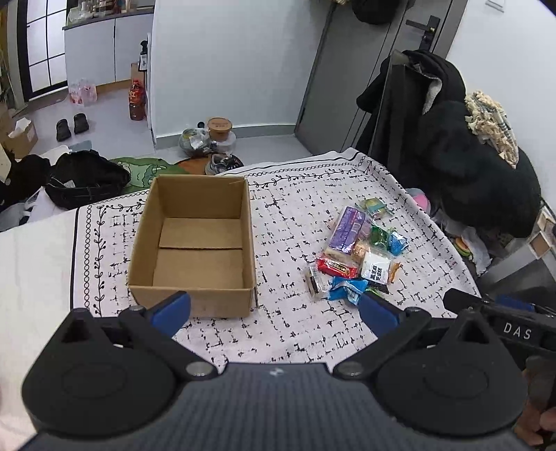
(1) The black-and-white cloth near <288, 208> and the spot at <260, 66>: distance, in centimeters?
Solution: Roughly 111.7 cm.
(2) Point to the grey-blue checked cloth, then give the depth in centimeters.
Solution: I can't find the grey-blue checked cloth in this picture.
